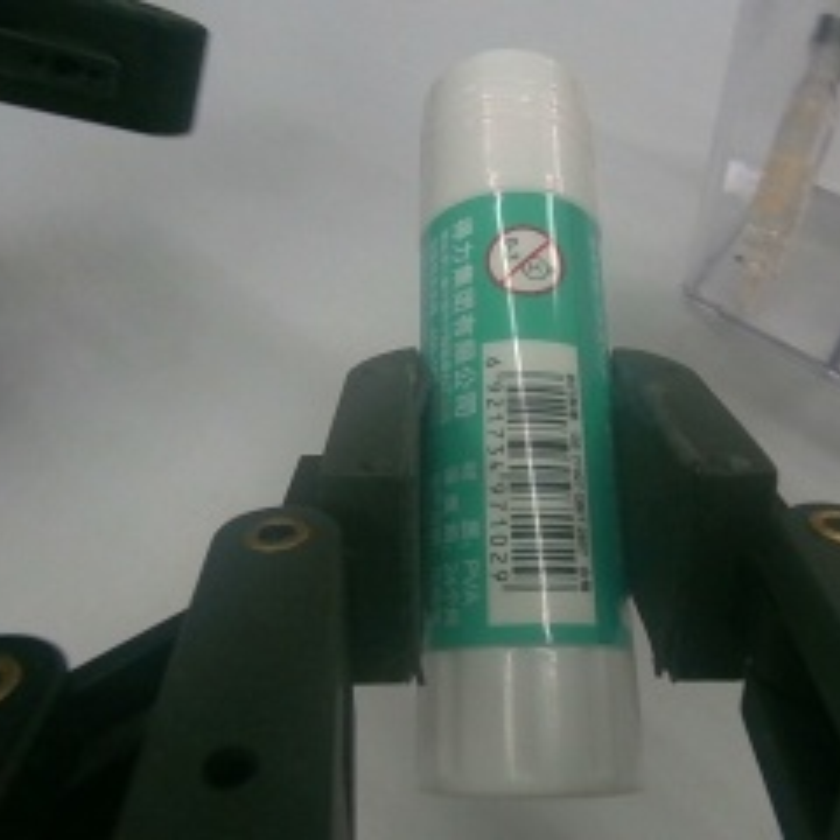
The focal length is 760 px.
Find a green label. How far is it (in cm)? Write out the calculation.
Pixel: (519, 484)
Edges: (507, 194), (527, 641)
Apparent size = sqrt((527 - 507)**2 + (641 - 194)**2) = 447 px
Actual size ~ 5.7 cm
Depth = focal length * actual size / apparent size = 760 * 5.7 / 447 = 9.7 cm
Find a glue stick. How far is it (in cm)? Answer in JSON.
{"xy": [526, 663], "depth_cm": 8.4}
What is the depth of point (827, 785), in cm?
6.4
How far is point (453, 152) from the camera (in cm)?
10.9
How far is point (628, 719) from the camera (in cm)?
8.6
